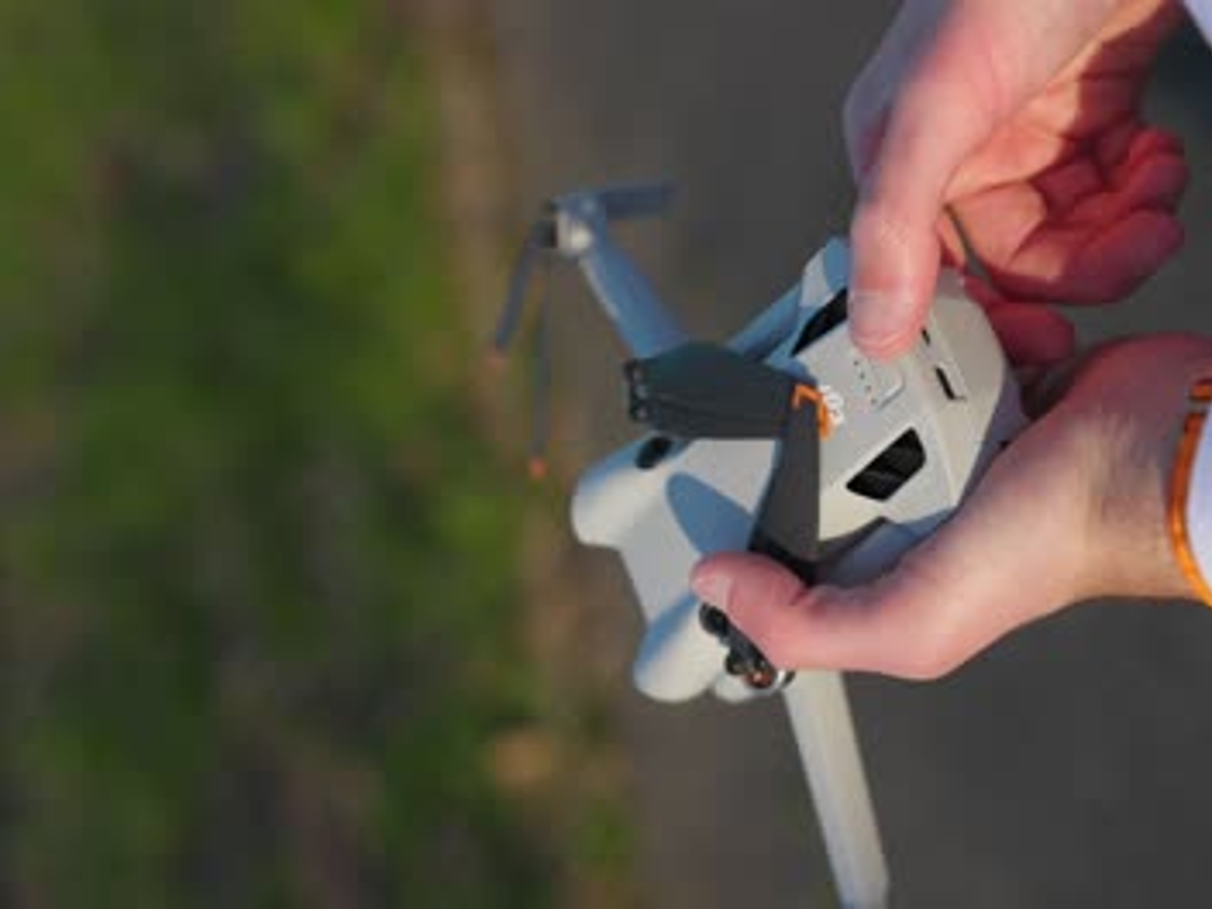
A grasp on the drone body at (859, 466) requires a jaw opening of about 92 mm.
